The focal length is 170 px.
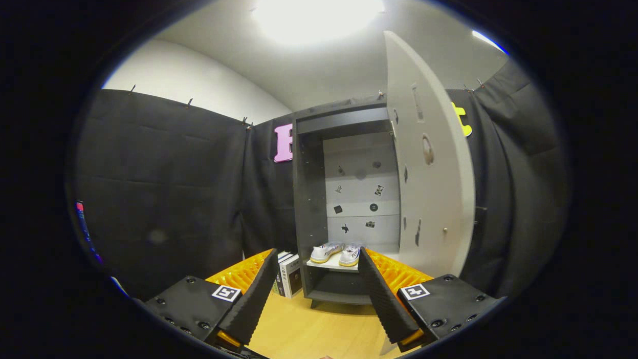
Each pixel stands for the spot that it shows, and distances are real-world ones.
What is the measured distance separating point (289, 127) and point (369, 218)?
76.3 centimetres

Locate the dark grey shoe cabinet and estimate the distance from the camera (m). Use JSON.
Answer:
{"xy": [309, 198], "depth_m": 0.649}

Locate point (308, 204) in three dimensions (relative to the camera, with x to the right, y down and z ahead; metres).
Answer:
(-0.042, 0.111, 0.639)

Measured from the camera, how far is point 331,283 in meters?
0.617

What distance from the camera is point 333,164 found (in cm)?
81.3

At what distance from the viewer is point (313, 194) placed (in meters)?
0.687

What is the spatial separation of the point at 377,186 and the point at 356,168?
0.137 metres

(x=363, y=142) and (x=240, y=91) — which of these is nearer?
(x=363, y=142)

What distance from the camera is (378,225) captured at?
705 millimetres

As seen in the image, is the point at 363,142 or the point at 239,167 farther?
the point at 239,167

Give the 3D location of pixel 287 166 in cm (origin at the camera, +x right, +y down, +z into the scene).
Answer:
(-18.1, -8.8, 94.5)

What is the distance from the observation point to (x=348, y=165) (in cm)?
78.3

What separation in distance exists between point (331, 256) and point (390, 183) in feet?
1.429

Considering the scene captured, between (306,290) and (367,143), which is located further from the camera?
(367,143)

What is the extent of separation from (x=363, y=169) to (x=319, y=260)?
1.593 feet

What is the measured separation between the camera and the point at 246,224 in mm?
1014

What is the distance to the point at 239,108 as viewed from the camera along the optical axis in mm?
1728

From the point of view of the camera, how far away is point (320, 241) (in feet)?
2.284
